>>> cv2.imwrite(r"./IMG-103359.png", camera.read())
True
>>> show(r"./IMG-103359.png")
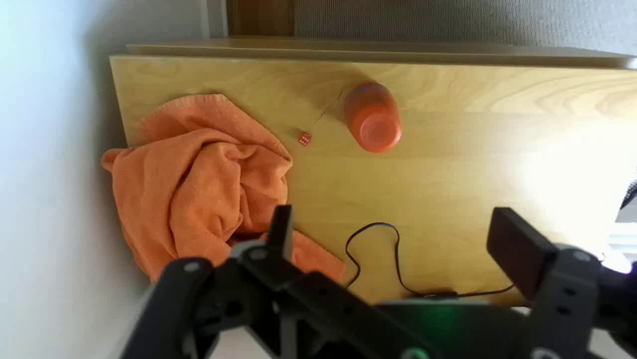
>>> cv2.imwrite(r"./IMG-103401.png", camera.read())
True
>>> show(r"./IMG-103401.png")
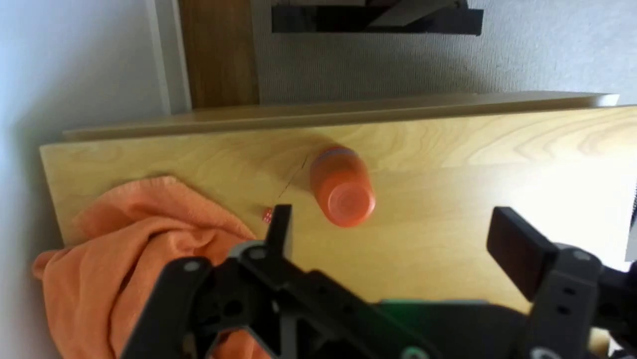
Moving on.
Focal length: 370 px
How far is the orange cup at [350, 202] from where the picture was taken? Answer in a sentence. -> The camera is 38.4cm from the orange cup at [350, 202].
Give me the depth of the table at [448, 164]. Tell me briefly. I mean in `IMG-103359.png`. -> Looks like 58.3cm.
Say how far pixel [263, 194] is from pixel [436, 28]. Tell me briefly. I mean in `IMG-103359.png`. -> About 95.9cm.
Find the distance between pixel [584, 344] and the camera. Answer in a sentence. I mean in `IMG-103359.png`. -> It's roughly 7.2cm from the lens.
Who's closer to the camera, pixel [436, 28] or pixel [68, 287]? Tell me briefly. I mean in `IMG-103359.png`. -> Pixel [68, 287].
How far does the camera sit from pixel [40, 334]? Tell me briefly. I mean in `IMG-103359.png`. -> 51.0cm from the camera.
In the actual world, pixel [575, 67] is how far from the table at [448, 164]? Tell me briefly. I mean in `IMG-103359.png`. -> About 22.2cm apart.
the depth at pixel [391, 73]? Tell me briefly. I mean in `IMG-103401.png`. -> Roughly 121.7cm from the viewpoint.
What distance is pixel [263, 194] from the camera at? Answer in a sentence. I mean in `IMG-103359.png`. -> The depth is 56.2cm.
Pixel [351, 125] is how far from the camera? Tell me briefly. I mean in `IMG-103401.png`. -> Somewhere near 48.0cm.
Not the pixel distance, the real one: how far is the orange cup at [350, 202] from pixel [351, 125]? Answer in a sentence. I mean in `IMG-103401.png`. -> I get 13.6cm.
